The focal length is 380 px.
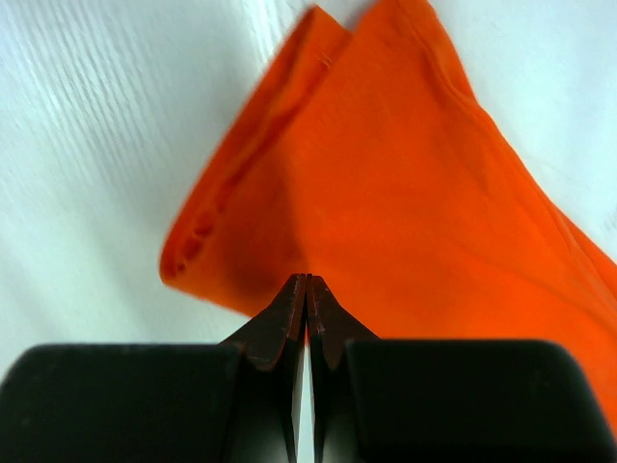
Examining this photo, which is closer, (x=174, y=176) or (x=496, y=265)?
(x=174, y=176)

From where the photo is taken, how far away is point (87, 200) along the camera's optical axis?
14.4 cm

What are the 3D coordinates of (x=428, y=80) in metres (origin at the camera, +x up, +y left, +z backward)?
(0.059, -0.048, -0.148)

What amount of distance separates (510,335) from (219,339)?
0.537 ft

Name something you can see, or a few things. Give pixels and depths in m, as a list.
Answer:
- orange-red t-shirt (405, 174): 0.161 m

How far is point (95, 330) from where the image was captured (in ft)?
0.55

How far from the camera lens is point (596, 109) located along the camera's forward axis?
0.18 m

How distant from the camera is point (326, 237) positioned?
0.16 meters

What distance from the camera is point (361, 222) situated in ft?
0.54

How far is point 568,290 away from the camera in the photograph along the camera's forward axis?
0.688ft

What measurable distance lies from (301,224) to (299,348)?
8.2cm

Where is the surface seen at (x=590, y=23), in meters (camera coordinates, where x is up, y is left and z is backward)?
(0.086, -0.119, -0.157)

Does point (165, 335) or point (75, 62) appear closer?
point (75, 62)

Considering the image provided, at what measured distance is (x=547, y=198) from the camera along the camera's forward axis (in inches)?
7.46

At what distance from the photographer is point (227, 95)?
0.14m

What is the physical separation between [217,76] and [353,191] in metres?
0.07

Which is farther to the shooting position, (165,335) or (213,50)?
(165,335)

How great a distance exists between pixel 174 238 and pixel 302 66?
8.4 centimetres
